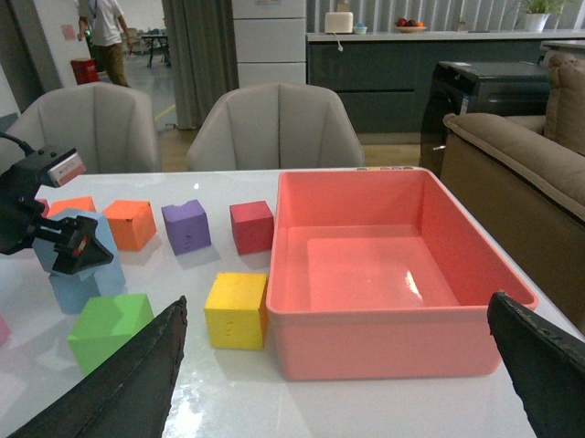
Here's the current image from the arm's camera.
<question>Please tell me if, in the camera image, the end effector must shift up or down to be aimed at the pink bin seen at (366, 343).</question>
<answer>down</answer>
